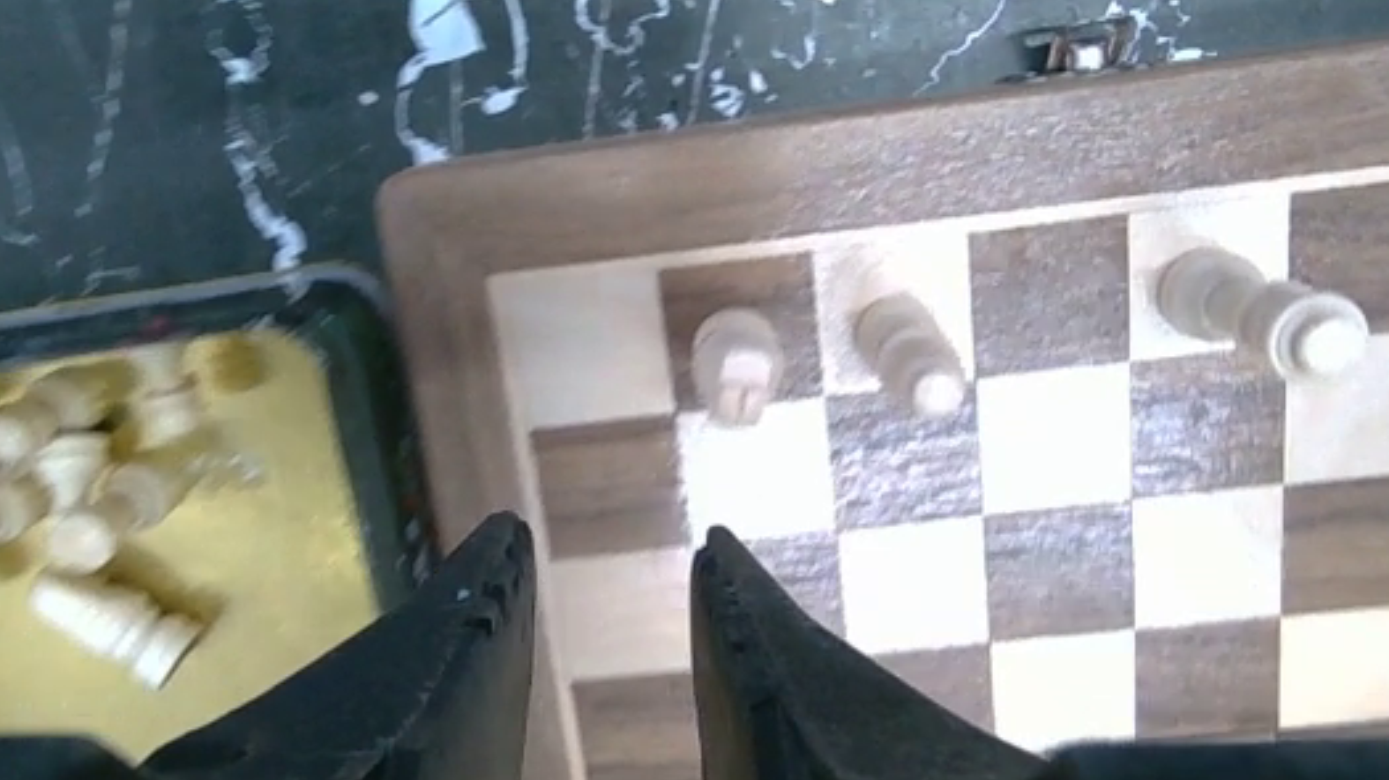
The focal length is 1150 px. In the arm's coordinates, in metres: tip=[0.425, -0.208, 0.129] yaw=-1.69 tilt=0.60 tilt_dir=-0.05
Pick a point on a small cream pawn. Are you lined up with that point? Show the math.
Small cream pawn: pixel (750, 352)
Where the gripper would land, going straight down: (632, 380)
Gap right in the picture: about 0.020 m
Gap up in the picture: about 0.015 m
Picture right, in the arm's axes = (cos(yaw), sin(yaw)) = (cos(-1.69), sin(-1.69)) = (-0.119, -0.993)
Picture up, in the arm's axes = (-sin(yaw), cos(yaw)) = (0.993, -0.119)
Move = gap right * picture right + gap up * picture up = 0.020 * (-0.119, -0.993) + 0.015 * (0.993, -0.119) = (0.013, -0.022) m
Goal = tip + move = (0.425, -0.208) + (0.013, -0.022) = (0.438, -0.230) m
Distance to move = sqrt(0.013^2 + (-0.022)^2) = 0.026 m
Lined up (within 0.02 m)? 0.026 >= 0.02, so no
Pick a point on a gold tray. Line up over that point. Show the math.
Gold tray: pixel (252, 559)
Where the gripper would land, going straight down: (632, 380)
Gap right in the picture: about -0.092 m
Gap up in the picture: about -0.051 m
Picture right, in the arm's axes = (cos(yaw), sin(yaw)) = (cos(-1.69), sin(-1.69)) = (-0.119, -0.993)
Picture up, in the arm's axes = (-sin(yaw), cos(yaw)) = (0.993, -0.119)
Move = gap right * picture right + gap up * picture up = -0.092 * (-0.119, -0.993) + (-0.051) * (0.993, -0.119) = (-0.040, 0.097) m
Goal = tip + move = (0.425, -0.208) + (-0.040, 0.097) = (0.385, -0.111) m
Distance to move = sqrt((-0.040)^2 + 0.097^2) = 0.105 m
Already lined up (within 0.02 m)? 0.105 >= 0.02, so no
